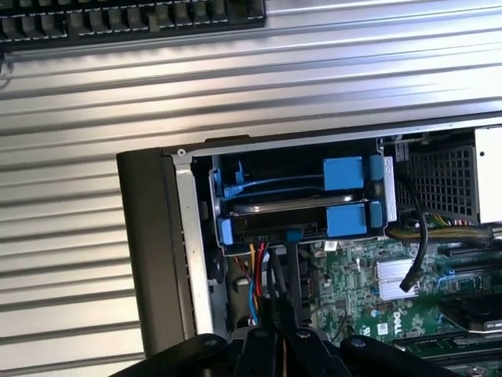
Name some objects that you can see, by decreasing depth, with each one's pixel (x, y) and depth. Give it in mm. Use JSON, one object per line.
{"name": "green motherboard", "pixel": [356, 283], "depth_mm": 355}
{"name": "silver heatsink", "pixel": [390, 273], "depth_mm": 345}
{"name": "black keyboard", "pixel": [24, 24], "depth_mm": 314}
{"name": "black power connector cable", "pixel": [416, 272], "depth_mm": 271}

